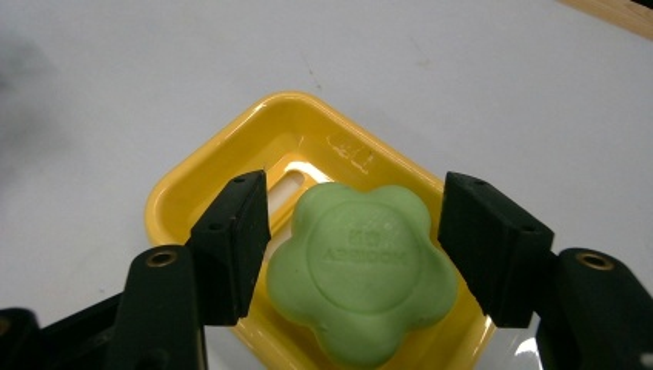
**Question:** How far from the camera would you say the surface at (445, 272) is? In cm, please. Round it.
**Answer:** 11 cm

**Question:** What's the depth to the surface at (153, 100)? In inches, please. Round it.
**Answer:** 8 in

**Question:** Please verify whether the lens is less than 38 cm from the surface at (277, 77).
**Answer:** yes

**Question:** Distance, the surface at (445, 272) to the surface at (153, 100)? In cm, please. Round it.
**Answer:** 19 cm

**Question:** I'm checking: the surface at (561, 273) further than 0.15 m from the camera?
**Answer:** no

